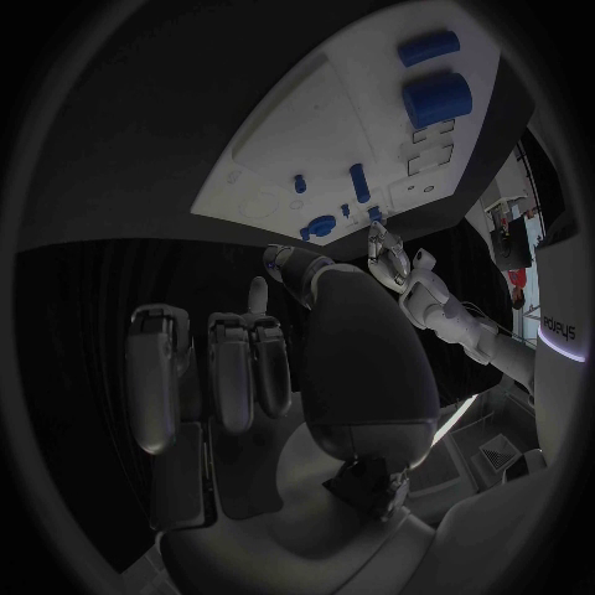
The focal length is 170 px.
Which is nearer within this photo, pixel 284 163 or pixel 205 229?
pixel 284 163

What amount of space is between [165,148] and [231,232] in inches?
7.51

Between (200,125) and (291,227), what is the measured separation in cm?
24.4

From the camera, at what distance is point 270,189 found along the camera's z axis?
207mm

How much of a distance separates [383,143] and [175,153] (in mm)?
227

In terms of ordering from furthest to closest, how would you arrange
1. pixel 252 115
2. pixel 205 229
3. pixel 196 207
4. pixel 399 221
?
pixel 399 221, pixel 205 229, pixel 196 207, pixel 252 115

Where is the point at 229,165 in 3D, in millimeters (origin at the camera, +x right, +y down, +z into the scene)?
(-67, -111, 148)

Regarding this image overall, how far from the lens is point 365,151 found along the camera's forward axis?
149mm

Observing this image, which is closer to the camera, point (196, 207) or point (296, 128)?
point (296, 128)

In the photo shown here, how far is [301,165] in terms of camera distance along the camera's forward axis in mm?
158

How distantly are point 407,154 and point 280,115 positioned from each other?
16.2 centimetres

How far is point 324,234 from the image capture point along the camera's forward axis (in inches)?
13.96

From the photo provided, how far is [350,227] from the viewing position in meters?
0.403

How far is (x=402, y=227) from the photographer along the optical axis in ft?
1.567

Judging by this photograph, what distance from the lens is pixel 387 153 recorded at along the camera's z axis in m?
0.165

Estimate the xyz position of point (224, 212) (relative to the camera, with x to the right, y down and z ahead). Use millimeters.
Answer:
(-102, -101, 225)

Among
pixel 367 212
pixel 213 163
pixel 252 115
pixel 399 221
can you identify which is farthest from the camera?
pixel 399 221

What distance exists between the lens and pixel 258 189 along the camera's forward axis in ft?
0.655

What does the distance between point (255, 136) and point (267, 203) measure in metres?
0.125

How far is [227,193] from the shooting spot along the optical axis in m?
0.189

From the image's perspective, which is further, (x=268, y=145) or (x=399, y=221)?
(x=399, y=221)

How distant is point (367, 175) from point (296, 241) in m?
0.251

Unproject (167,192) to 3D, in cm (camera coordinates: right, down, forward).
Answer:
(-15.2, -10.1, 15.3)
